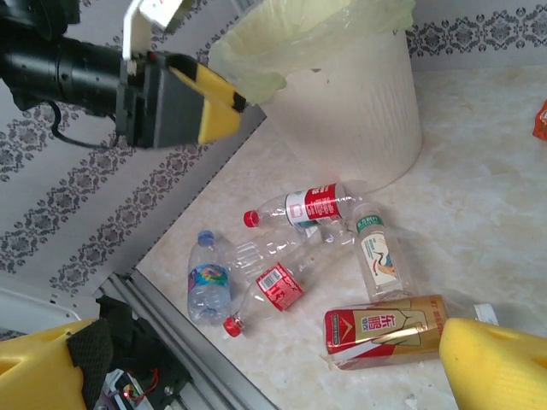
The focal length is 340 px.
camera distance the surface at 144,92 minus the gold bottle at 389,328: -0.117 m
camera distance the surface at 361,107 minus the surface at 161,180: -0.399 m
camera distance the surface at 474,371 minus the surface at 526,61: -0.510 m
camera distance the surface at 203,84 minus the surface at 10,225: -0.319 m
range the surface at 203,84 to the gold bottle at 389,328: 0.327 m
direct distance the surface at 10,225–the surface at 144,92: 0.614 m
